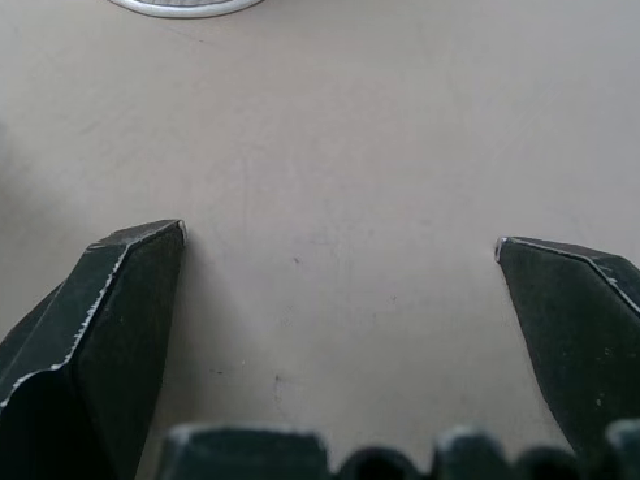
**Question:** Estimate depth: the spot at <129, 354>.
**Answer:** 69 mm.

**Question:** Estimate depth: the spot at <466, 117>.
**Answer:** 129 mm.

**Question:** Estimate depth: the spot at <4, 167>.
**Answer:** 110 mm.

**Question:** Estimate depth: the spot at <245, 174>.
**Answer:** 115 mm.

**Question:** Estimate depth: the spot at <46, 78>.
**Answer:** 126 mm.

